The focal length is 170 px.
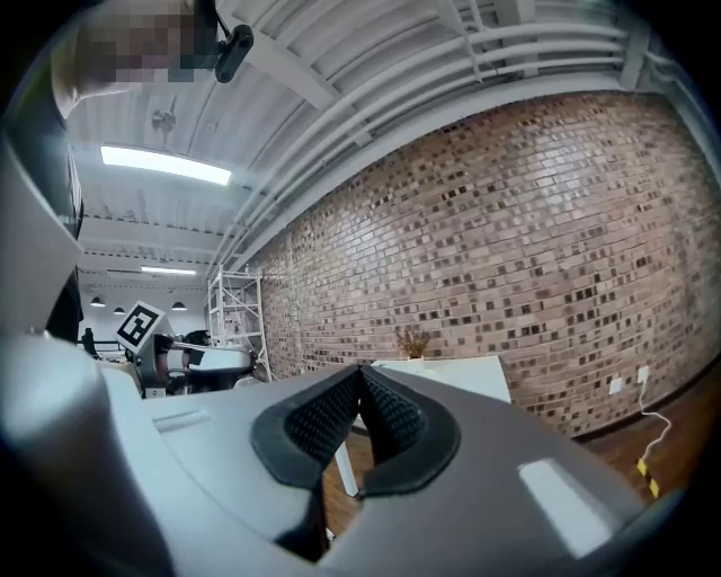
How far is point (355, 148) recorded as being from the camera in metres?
1.444

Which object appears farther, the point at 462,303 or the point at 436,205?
the point at 436,205

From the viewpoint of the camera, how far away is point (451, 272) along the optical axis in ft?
3.127

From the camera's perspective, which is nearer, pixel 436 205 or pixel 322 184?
pixel 436 205

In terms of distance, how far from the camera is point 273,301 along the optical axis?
2193mm

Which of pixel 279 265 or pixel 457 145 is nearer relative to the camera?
pixel 457 145

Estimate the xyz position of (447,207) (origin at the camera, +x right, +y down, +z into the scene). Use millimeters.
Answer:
(560, -491, 967)

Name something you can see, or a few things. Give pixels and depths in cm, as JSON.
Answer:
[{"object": "table", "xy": [451, 379], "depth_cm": 68.9}]

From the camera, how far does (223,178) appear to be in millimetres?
1120

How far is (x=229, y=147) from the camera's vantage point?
4.161ft

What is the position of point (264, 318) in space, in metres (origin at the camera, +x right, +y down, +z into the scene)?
(-1.464, 0.515, 2.371)

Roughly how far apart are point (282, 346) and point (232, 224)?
1876 millimetres

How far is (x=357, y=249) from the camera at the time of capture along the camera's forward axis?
137.4cm

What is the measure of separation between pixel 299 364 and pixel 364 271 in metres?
1.352

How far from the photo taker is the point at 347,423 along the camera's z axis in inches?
3.46

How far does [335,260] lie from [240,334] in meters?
1.879

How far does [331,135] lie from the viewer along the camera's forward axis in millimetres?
1114

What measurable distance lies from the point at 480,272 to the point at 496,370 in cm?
52.7
